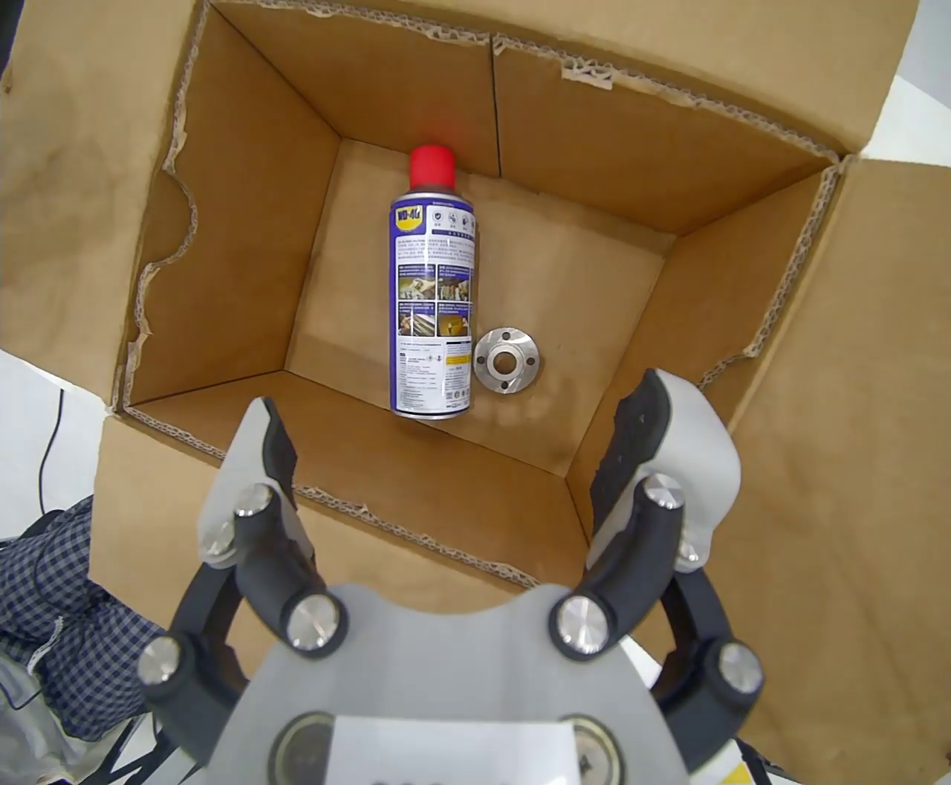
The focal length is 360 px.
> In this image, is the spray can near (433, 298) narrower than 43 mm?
No
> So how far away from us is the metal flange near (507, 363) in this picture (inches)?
12.1 in
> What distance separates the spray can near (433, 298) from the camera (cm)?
25.0 cm
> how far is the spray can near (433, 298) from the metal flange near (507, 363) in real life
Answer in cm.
9.3 cm
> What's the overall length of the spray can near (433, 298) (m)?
0.200 m
